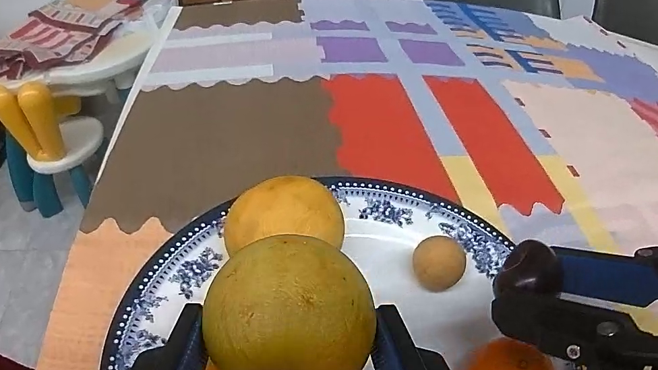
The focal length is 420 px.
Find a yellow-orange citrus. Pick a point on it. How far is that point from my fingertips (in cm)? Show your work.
Where the fingertips would meet: pixel (288, 317), depth ≈ 13.1 cm
Yellow-orange citrus: pixel (284, 212), depth ≈ 16.8 cm
Ahead = object depth − fingertip depth = 16.8 − 13.1 = 3.7 cm
Right of the fingertips ≈ -0.2 cm
Down from the fingertips ≈ -3.3 cm
Distance = √(ahead² + right² + down²) = √(3.7² + (-0.2)² + (-3.3)²) = 5.0 cm
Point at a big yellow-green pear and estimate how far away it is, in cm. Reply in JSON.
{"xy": [288, 318], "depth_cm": 8.9}
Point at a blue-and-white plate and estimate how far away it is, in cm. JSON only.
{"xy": [435, 216], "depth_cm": 21.7}
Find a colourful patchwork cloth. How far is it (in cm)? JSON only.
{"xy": [429, 128], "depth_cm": 29.6}
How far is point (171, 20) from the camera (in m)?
0.474
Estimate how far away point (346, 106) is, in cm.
31.5
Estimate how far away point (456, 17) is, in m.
0.489
